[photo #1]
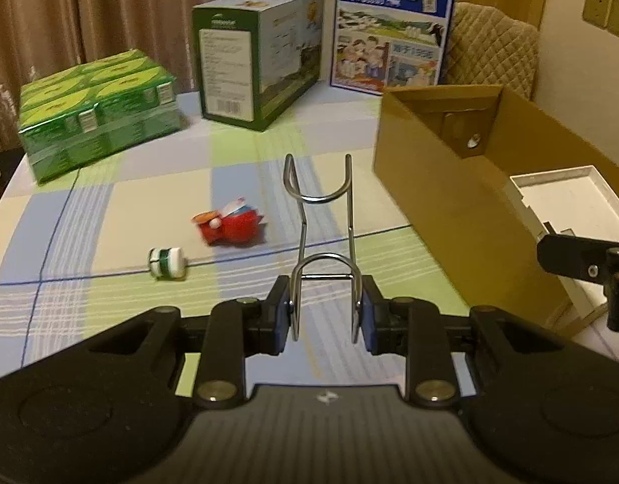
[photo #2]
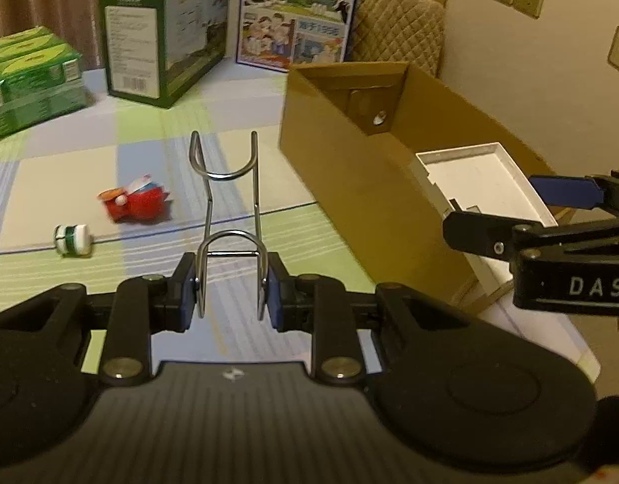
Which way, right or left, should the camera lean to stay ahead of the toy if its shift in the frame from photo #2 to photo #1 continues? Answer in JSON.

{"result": "right"}

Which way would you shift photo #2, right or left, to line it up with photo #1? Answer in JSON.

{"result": "right"}

